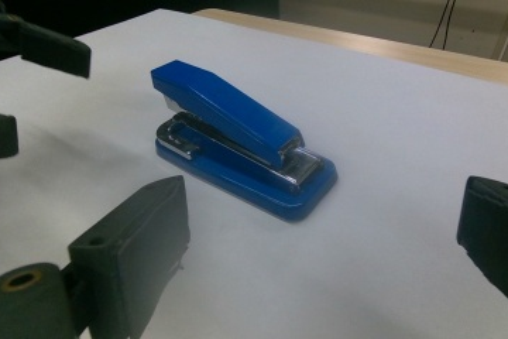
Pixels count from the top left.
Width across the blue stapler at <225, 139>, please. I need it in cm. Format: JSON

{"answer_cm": 5.8}

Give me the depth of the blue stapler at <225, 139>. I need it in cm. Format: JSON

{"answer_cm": 19.7}

